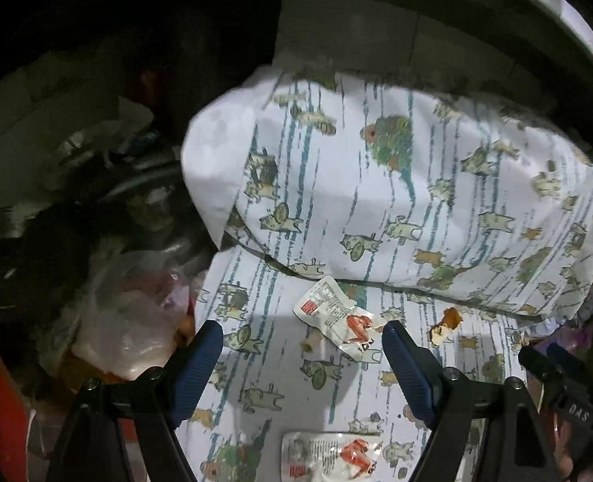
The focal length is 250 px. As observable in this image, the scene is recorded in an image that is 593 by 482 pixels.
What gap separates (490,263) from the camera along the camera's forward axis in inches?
9.97

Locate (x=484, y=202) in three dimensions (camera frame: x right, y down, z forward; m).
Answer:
(0.236, -0.054, 0.239)

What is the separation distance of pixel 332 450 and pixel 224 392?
0.476ft

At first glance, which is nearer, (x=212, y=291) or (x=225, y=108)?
(x=225, y=108)

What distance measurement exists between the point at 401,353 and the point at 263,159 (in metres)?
0.236

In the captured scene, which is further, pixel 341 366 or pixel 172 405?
pixel 341 366

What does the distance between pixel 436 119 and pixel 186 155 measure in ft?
0.961

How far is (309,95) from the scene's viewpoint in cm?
26.4

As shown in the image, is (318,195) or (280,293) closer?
(318,195)

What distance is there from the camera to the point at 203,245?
475 millimetres

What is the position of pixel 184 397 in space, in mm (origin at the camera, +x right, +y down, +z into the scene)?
(-40, 55, 67)

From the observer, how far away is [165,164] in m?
0.238

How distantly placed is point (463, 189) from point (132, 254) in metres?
0.489

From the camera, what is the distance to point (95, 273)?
1.066 feet

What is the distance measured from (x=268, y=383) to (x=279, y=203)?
0.216 m

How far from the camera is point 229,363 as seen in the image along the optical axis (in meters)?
0.269

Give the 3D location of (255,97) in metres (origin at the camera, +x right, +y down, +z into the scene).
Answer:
(-0.051, -0.177, 0.264)

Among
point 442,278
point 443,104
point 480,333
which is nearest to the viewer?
point 443,104

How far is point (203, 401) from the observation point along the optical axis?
0.230 metres

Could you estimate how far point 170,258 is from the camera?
410 millimetres

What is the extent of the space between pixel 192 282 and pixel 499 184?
20.20 inches

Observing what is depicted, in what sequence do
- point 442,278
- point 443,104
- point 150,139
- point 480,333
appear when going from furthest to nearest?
point 480,333 > point 442,278 > point 150,139 > point 443,104

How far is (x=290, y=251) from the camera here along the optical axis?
315mm
